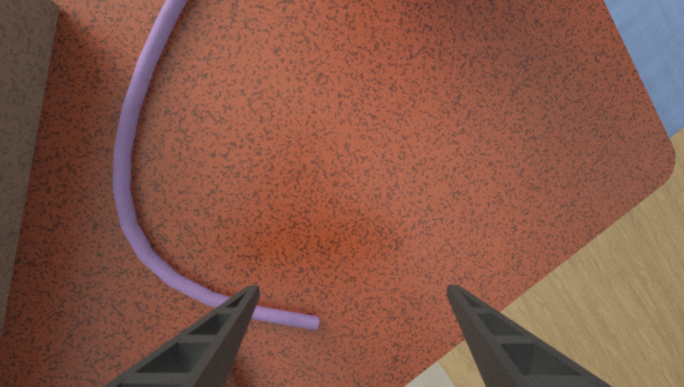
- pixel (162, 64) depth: 11.9 centimetres
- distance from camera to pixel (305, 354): 14.0 centimetres
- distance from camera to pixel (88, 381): 12.8 centimetres
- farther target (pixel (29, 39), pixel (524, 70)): pixel (524, 70)
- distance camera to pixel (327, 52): 12.7 centimetres
